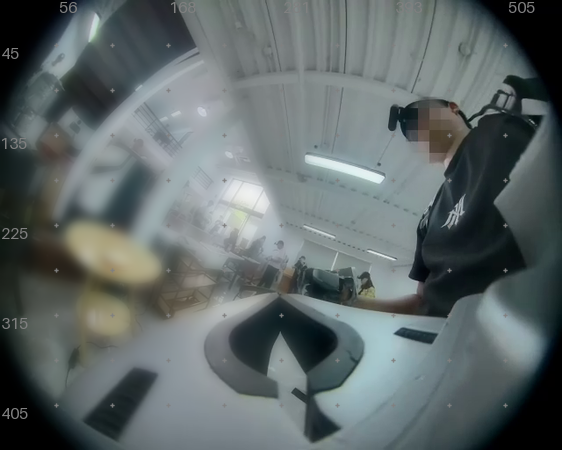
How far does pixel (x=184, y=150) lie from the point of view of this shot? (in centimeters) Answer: 120 centimetres
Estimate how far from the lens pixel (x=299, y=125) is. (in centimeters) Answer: 165 centimetres
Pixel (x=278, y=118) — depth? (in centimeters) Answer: 165 centimetres
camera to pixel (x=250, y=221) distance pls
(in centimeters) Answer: 473 centimetres
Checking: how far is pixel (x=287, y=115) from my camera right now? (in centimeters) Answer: 157 centimetres
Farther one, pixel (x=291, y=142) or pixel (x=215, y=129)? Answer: pixel (x=291, y=142)
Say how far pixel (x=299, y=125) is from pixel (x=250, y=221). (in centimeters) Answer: 362 centimetres
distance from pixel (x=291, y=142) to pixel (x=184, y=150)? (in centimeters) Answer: 160 centimetres
